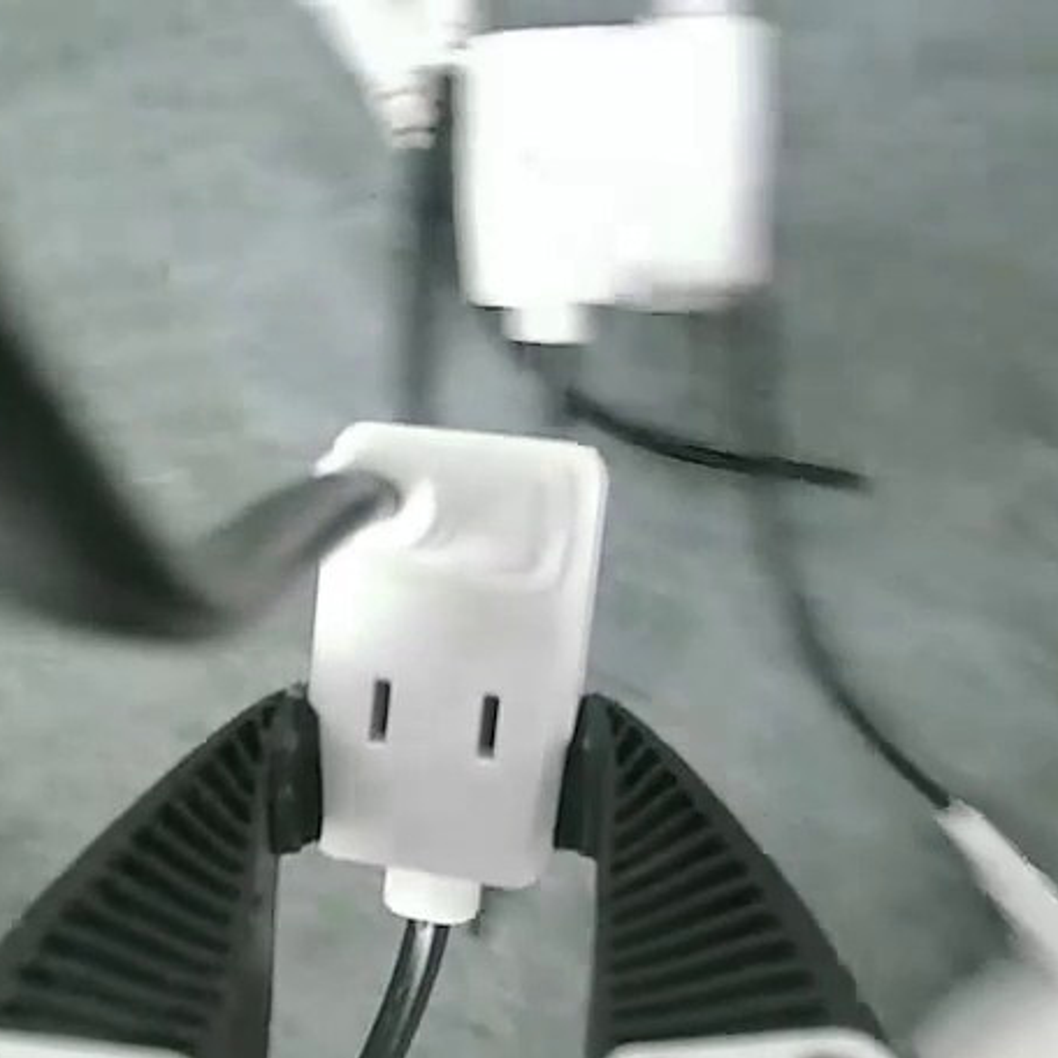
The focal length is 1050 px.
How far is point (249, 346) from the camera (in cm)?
23.5
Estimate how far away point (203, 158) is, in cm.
23.0
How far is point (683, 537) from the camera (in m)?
0.237
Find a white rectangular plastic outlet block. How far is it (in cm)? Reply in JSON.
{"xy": [453, 609], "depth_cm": 12.1}
